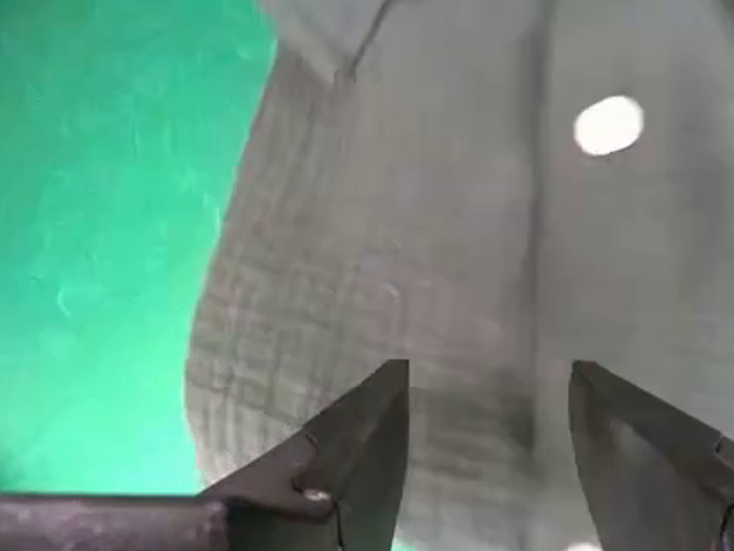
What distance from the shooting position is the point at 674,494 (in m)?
0.061

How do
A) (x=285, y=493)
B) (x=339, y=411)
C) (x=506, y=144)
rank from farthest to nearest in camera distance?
(x=506, y=144) > (x=339, y=411) > (x=285, y=493)

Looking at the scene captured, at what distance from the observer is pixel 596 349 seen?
0.123 meters

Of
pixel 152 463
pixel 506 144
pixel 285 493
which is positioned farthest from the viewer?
pixel 152 463

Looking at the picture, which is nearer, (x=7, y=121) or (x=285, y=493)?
(x=285, y=493)

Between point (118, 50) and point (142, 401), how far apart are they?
13.0 centimetres

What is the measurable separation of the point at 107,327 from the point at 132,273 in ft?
0.068

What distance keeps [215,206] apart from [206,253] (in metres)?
0.017

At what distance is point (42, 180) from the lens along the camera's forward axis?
0.722 feet

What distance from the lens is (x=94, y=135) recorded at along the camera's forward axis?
0.218 meters

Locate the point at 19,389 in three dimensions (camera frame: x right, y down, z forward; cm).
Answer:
(-12.4, 4.1, 21.0)

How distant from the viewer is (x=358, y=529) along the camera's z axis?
67mm

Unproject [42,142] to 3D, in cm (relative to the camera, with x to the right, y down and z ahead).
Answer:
(-12.1, -5.0, 22.3)

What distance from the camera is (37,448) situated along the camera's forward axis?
8.09 inches

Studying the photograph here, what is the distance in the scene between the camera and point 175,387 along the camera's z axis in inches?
7.72

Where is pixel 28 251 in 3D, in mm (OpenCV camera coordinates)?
(-124, -9, 217)

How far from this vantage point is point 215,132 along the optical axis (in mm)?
206

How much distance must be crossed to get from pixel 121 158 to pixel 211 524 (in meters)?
0.203

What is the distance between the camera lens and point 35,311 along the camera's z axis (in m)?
0.213

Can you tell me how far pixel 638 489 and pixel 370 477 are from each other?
3.6cm

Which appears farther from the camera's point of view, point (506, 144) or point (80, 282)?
point (80, 282)

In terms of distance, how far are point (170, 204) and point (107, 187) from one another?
0.086 ft

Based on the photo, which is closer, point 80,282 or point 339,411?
point 339,411
